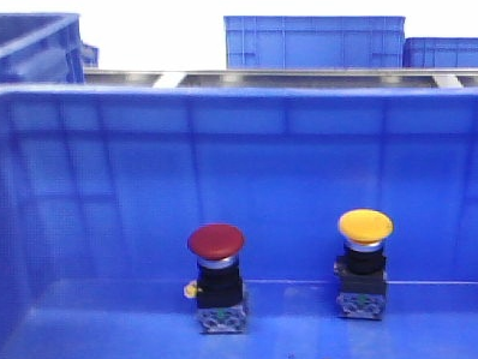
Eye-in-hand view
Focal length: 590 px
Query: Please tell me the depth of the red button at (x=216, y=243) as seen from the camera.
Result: Maybe 39.1 centimetres.
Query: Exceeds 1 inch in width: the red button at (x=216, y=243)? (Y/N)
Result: Y
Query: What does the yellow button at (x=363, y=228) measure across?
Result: Probably around 3.7 centimetres.
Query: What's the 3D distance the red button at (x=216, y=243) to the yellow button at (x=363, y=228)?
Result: 9.9 centimetres or so.
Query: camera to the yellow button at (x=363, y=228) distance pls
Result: Roughly 40.1 centimetres.
